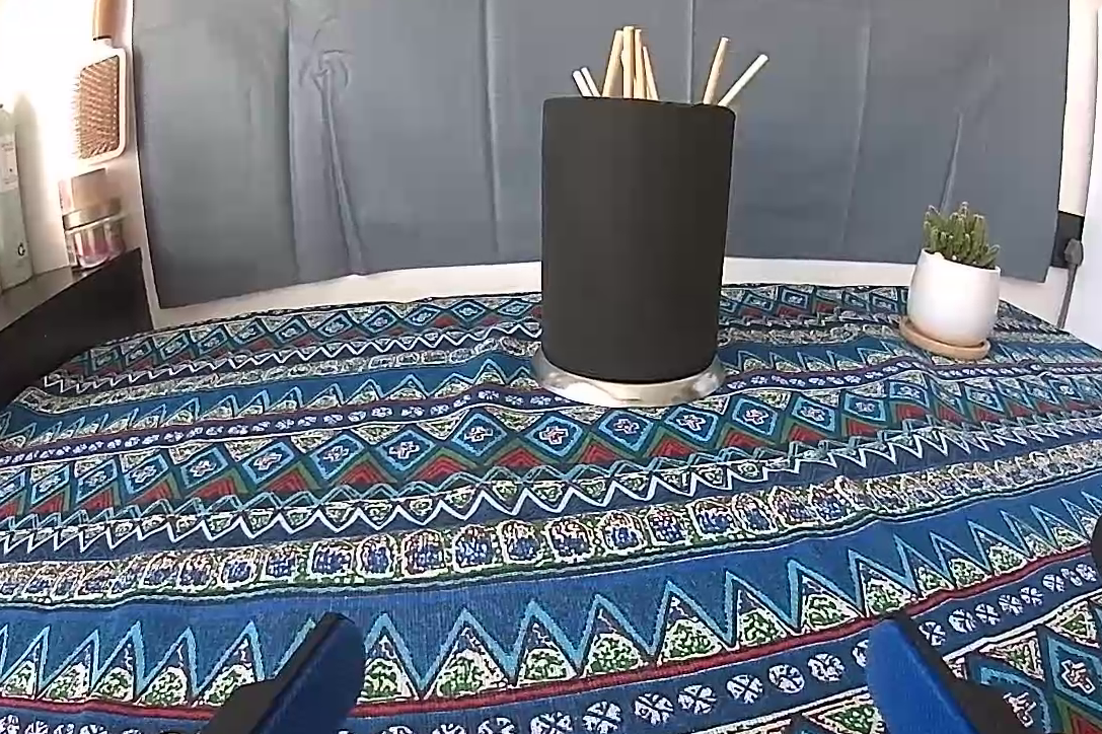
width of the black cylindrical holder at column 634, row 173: 10.1 centimetres.
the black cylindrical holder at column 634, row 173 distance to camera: 29.0 centimetres.
